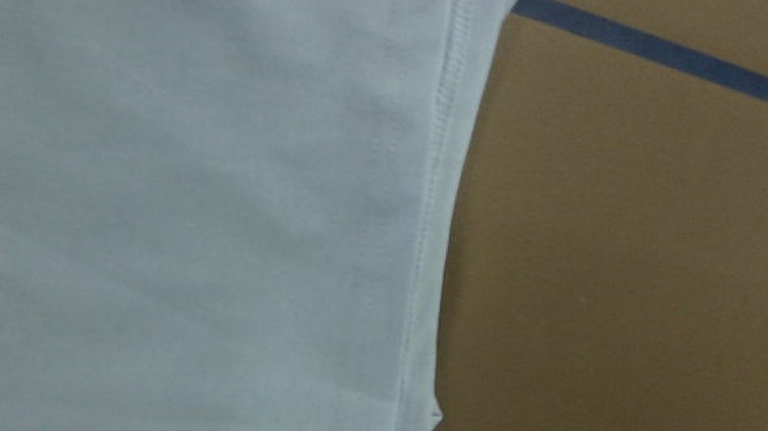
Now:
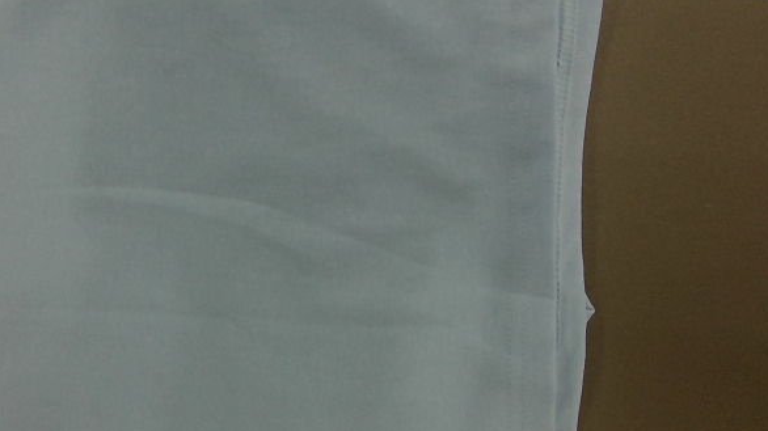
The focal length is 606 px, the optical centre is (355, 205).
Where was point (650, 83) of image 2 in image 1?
[538, 142]
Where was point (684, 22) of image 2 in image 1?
[582, 77]
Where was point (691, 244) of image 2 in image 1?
[559, 342]
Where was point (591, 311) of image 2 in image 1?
[438, 417]
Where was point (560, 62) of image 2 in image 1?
[440, 97]
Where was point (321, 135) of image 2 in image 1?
[105, 140]
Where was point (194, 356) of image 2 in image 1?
out of view
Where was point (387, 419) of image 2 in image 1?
out of view
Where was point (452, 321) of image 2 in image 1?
[259, 423]
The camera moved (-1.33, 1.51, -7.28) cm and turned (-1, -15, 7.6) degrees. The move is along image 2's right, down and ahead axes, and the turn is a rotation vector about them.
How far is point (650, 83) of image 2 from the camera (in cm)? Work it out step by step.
Same point in image 1: (538, 142)
Lens distortion: small
Without the rotation = (538, 142) rotated by (1, 15, -7.6) degrees = (718, 85)
Parallax in x = 718 − 650 = 68 px
Pixels from centre = 718 − 355 = 363 px
Depth = (focal length × move right − pixels from centre × move ahead) / parallax = (606 × (-1.33) − 363 × (-7.28)) / 68 = (-805.98 − (-2642.64)) / 68 = 1836.66 / 68 = 27.0 cm
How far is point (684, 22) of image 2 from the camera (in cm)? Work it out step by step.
Same point in image 1: (582, 77)
Lens distortion: small
Without the rotation = (582, 77) rotated by (1, 15, -7.6) degrees = (765, 1)
Parallax in x = 765 − 684 = 81 px
Pixels from centre = 765 − 355 = 410 px
Depth = (focal length × move right − pixels from centre × move ahead) / parallax = (606 × (-1.33) − 410 × (-7.28)) / 81 = (-805.98 − (-2984.8)) / 81 = 2178.82 / 81 = 26.9 cm
